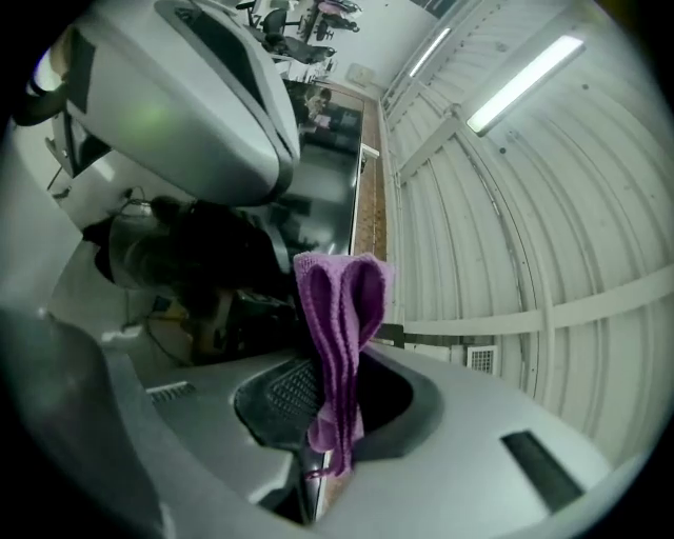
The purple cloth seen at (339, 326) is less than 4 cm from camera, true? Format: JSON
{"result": false}
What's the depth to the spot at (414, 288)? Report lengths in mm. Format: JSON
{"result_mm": 1529}
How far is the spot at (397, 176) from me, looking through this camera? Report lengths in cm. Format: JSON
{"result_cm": 187.5}
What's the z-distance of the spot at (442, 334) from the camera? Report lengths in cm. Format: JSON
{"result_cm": 91.3}
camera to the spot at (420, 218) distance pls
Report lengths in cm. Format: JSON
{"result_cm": 166.0}
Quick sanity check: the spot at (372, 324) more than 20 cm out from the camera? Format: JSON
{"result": false}
